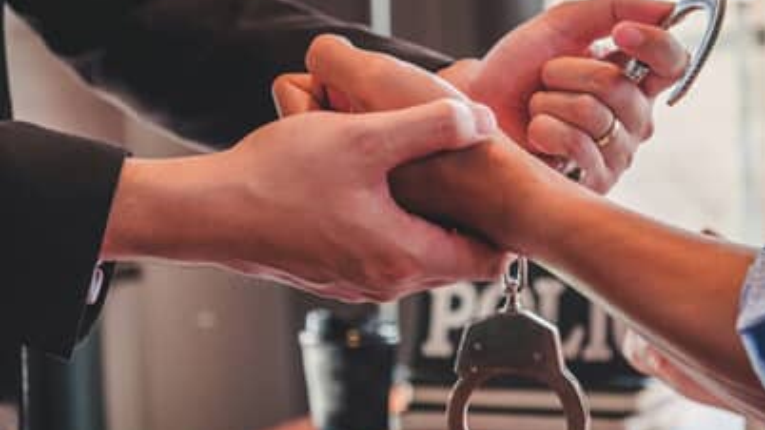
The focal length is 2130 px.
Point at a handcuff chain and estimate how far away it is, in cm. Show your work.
Pixel: (514, 282)
Edges: (509, 311), (522, 255)
Span in pixels = sqrt((522 - 509)**2 + (311 - 255)**2) = 57 px
Physical span ~ 3.2 cm
Distance from the camera = focal length * physical span / span in pixels = 2130 * 3.2 / 57 = 119.6 cm
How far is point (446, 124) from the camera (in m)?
1.205
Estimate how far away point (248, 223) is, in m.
1.225
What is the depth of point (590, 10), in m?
1.380
